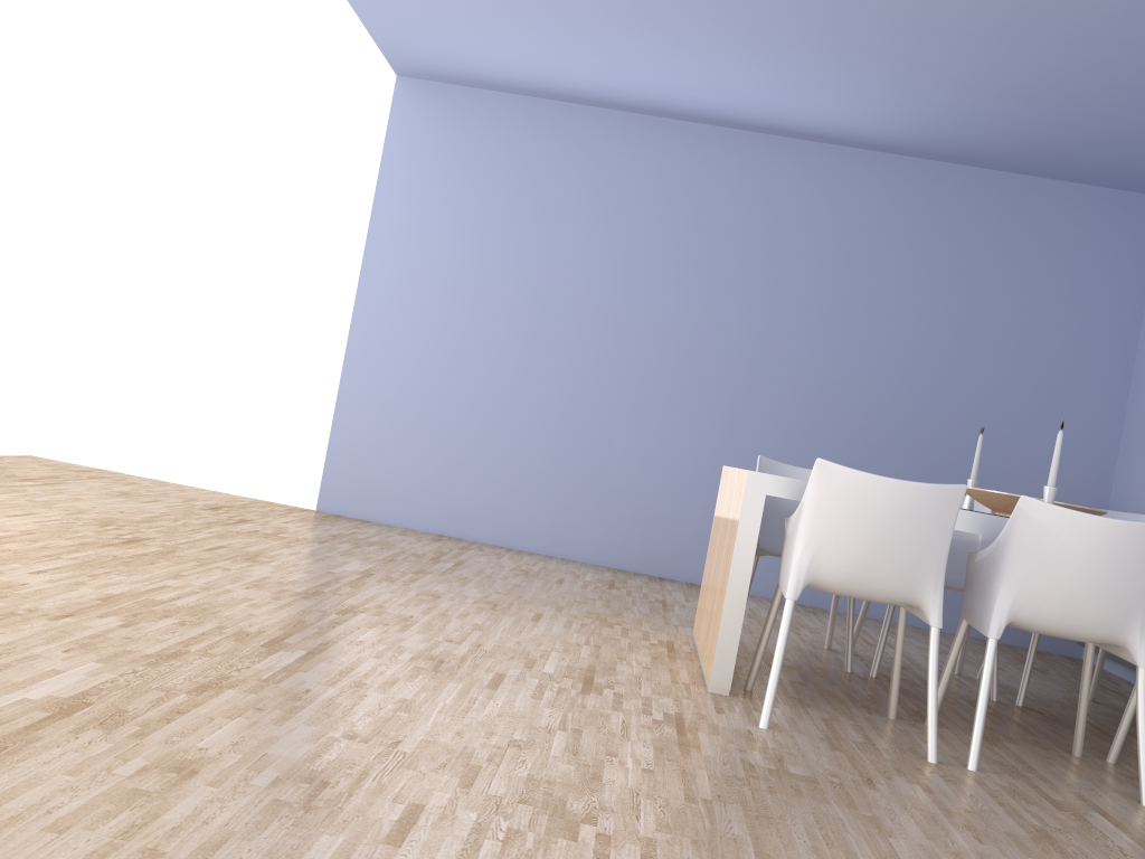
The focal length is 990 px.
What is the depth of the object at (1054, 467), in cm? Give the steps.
Edge pixels: (1062, 420), (1051, 503)
Actual span ≈ 27.0 cm
Apparent span = √((1062 − 1051)² + (503 − 420)²) = 84 px
Depth = focal length × actual span / apparent span = 990 × 27.0 / 84 = 318.2 cm
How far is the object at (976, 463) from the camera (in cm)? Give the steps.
Edge pixels: (984, 429), (965, 509)
Actual span ≈ 32.9 cm
Apparent span = √((984 − 965)² + (509 − 429)²) = 82 px
Depth = focal length × actual span / apparent span = 990 × 32.9 / 82 = 397.2 cm
